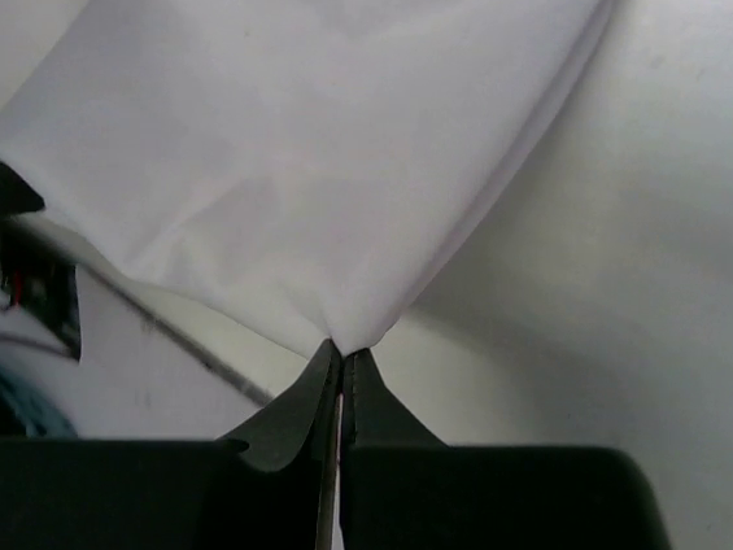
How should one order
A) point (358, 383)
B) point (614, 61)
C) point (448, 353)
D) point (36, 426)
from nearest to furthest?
point (358, 383) → point (614, 61) → point (448, 353) → point (36, 426)

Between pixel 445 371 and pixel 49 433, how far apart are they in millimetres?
533

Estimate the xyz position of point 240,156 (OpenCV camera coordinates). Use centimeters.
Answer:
(-5.6, -5.3, 23.0)

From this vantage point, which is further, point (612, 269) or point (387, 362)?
point (387, 362)

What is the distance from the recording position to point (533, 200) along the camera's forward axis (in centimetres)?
20.6

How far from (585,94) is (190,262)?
16.6 centimetres

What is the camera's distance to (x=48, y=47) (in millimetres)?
356

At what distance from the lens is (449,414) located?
0.852ft

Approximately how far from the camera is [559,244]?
0.205 m

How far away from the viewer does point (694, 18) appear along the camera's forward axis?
163 millimetres

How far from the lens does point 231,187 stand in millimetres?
225

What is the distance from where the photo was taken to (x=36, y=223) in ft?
1.438

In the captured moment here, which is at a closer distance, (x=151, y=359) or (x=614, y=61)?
(x=614, y=61)

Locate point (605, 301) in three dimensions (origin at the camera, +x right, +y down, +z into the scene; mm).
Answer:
(96, 11, 202)

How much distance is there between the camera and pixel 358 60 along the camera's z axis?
210 mm

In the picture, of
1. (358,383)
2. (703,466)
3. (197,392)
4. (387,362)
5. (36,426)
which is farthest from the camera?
(36,426)

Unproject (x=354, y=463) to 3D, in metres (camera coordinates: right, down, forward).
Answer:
(-0.001, 0.012, 0.032)

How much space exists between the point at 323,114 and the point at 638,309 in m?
0.150

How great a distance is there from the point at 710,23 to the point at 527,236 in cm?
9.1

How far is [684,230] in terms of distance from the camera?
18.0 cm

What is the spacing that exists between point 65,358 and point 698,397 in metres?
0.515

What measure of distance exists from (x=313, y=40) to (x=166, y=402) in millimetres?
310

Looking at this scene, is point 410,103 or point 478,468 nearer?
point 478,468
